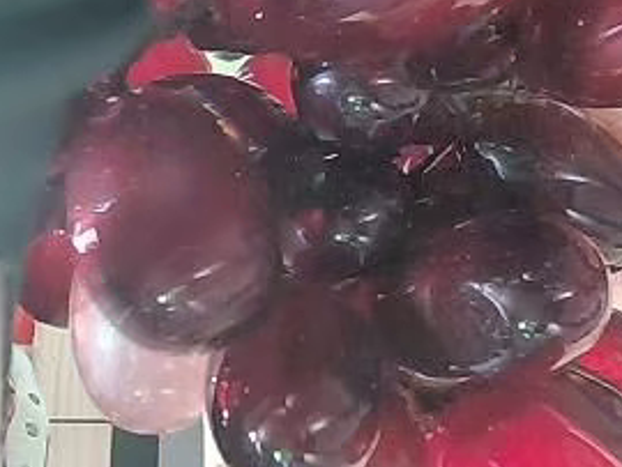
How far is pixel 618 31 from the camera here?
0.253 feet

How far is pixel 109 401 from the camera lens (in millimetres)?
105

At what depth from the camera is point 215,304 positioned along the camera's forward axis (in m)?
0.077

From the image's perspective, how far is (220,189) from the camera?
0.077 metres

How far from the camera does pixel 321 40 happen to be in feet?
0.249

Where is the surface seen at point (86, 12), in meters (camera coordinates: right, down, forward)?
(-0.017, -0.017, 0.058)

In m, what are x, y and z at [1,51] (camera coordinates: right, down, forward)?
(-0.022, -0.013, 0.054)

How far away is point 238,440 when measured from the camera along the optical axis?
0.281ft

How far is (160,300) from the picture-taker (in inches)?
3.00

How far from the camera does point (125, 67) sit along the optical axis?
0.072m

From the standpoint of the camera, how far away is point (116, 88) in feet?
0.264

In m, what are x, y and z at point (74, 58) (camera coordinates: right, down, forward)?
(-0.018, -0.014, 0.059)
